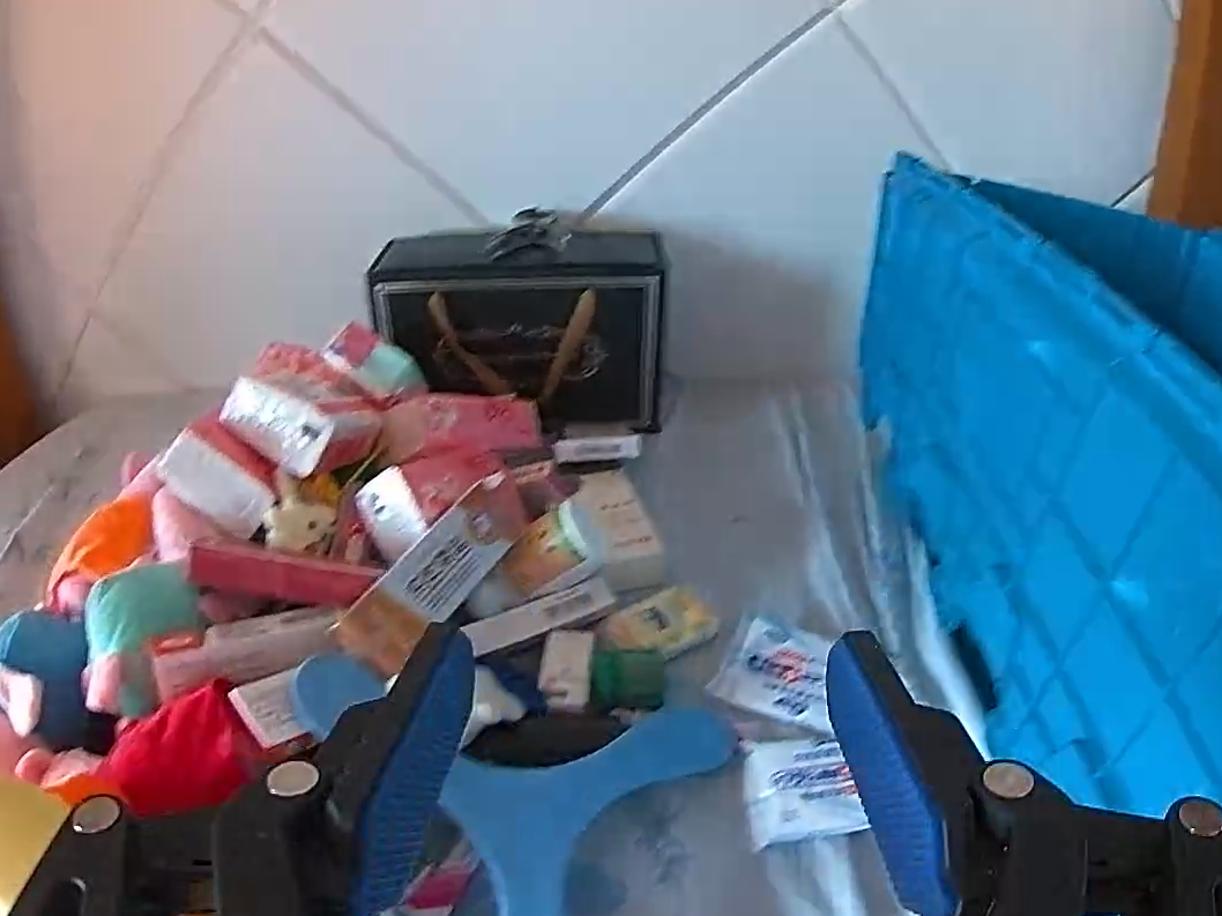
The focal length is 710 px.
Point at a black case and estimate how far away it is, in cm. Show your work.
Position in the image: (507, 288)
Opposite edges: (371, 305), (662, 332)
Size in pixels = √((662 - 371)² + (332 - 305)²) = 292 px
True size ≈ 26.1 cm
Depth = focal length × true size / size in pixels = 710 × 26.1 / 292 = 63.5 cm
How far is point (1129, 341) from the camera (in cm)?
24.8
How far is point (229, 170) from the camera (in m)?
0.629
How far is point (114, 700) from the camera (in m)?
0.321
